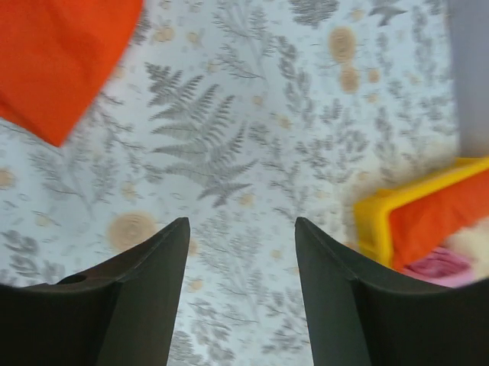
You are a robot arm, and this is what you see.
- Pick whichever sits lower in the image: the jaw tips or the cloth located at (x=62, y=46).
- the jaw tips
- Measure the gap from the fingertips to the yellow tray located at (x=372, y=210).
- 238 millimetres
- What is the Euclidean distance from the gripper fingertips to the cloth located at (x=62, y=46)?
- 211 millimetres
